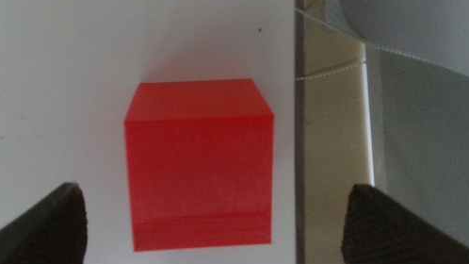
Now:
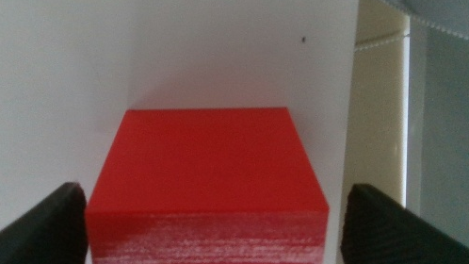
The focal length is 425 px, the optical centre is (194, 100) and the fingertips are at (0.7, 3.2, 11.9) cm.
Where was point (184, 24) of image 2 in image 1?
[177, 23]
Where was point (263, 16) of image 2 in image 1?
[231, 15]
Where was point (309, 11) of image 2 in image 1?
[262, 11]
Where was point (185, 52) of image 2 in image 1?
[179, 41]
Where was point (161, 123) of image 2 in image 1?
[165, 89]
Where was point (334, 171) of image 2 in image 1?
[286, 124]
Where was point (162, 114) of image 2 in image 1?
[164, 85]
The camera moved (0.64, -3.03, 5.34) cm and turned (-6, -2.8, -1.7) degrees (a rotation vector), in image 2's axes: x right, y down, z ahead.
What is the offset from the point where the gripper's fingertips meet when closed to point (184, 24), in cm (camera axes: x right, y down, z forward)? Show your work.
Match in image 1: (177, 23)
Lens distortion: small
Corrected for the turn = (177, 23) rotated by (6, 2.8, 1.7) degrees = (201, -24)
Shift in y = -24 - 24 = -48 px
Pixels from centre = -24 - 100 = -124 px
Depth = (focal length * move down - pixels from centre * move ahead) / shift = (425 * (-3.03) - (-124) * 5.34) / (-48) = (-1287.75 - (-662.16)) / (-48) = -625.59 / (-48) = 13.0 cm
Right of the camera = (x - centre x) * depth / focal length = (184 - 194) * 13.0 / 425 = -0.3 cm
Down from the camera = (y - centre y) * depth / focal length = (24 - 100) * 13.0 / 425 = -2.3 cm
From the fingertips = (right, down, depth) - fingertips = (-0.3, -2.3, 13.0) - (0.7, 3.2, 11.9) = (-1.0, -5.5, 1.1) cm
Would the fingertips close on that exact spot? no
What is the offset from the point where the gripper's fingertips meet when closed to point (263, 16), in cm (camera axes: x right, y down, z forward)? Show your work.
Match in image 1: (231, 15)
Lens distortion: small
Corrected for the turn = (231, 15) rotated by (6, 2.8, 1.7) degrees = (257, -32)
Shift in y = -32 - 16 = -48 px
Pixels from centre = -32 - 100 = -132 px
Depth = (focal length * move down - pixels from centre * move ahead) / shift = (425 * (-3.03) - (-132) * 5.34) / (-48) = (-1287.75 - (-704.88)) / (-48) = -582.87 / (-48) = 12.1 cm
Right of the camera = (x - centre x) * depth / focal length = (263 - 194) * 12.1 / 425 = 2.0 cm
Down from the camera = (y - centre y) * depth / focal length = (16 - 100) * 12.1 / 425 = -2.4 cm
From the fingertips = (right, down, depth) - fingertips = (2.0, -2.4, 12.1) - (0.7, 3.2, 11.9) = (1.3, -5.6, 0.2) cm
Would the fingertips close on that exact spot? no
